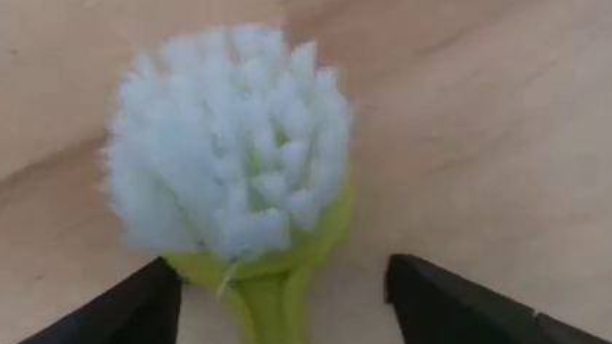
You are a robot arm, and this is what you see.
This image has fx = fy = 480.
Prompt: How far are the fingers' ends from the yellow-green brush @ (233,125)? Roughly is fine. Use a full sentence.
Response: From the fingertips, the distance to the yellow-green brush comes to 42 mm.

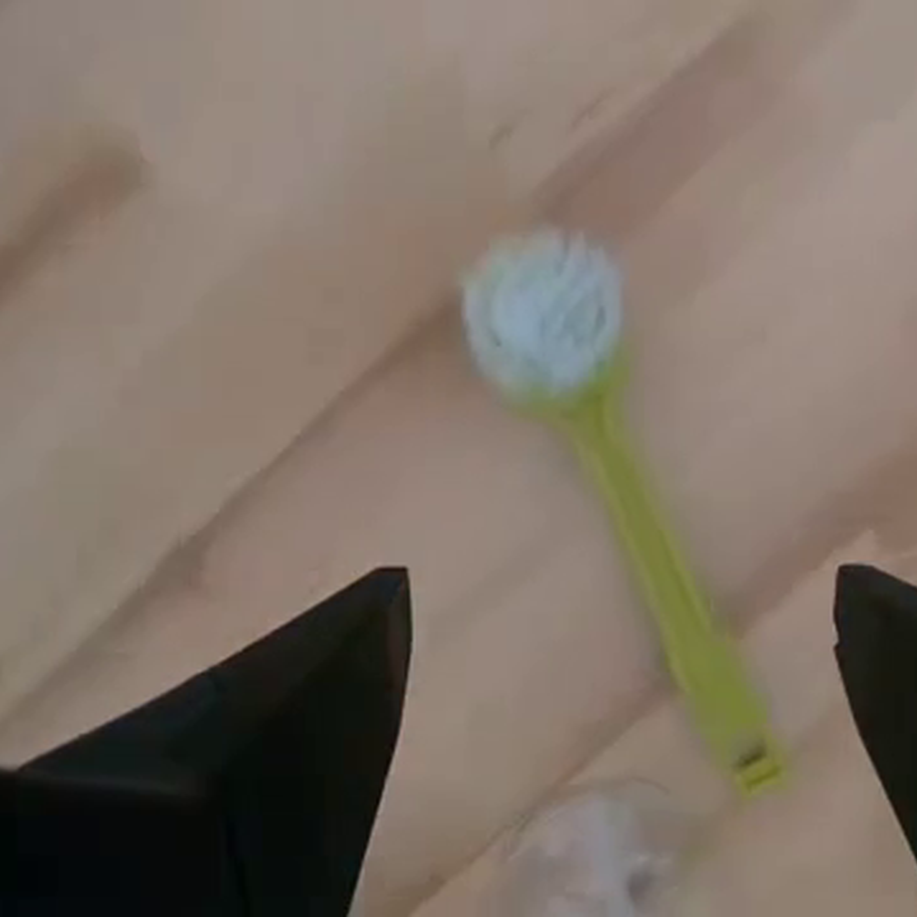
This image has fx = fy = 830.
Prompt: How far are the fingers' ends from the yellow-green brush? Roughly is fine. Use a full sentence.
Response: From the fingertips, the distance to the yellow-green brush comes to 108 mm.

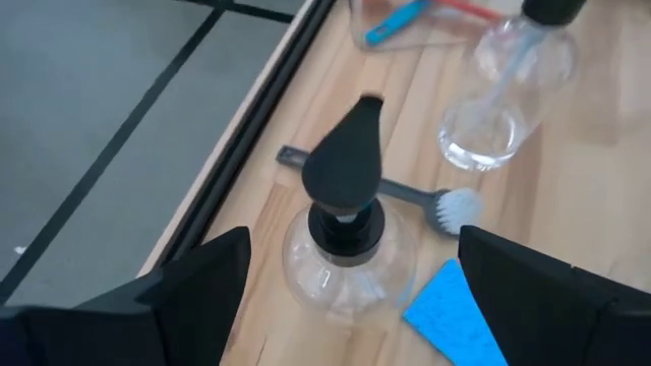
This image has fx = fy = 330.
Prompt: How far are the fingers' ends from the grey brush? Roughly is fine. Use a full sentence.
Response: From the fingertips, the distance to the grey brush comes to 182 mm.

